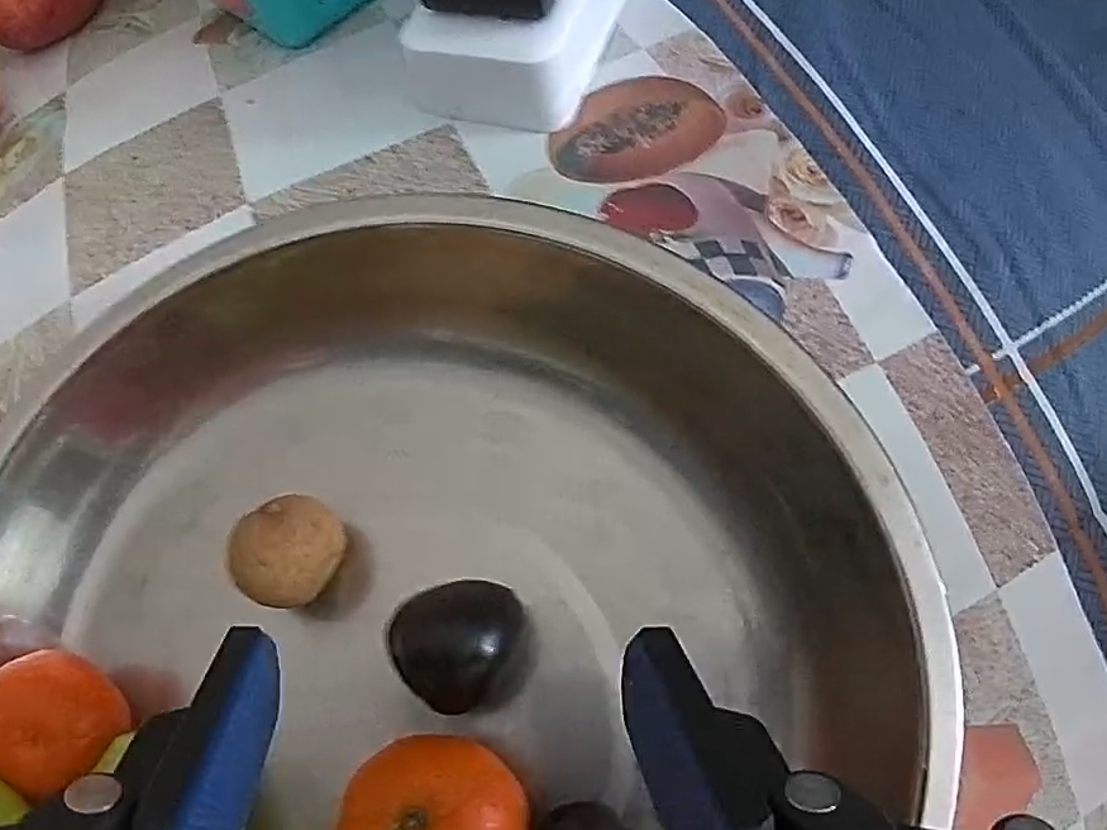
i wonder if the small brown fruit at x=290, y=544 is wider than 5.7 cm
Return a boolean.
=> False
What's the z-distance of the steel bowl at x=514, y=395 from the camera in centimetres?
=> 18.0 cm.
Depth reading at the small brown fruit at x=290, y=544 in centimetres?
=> 16.2 cm.
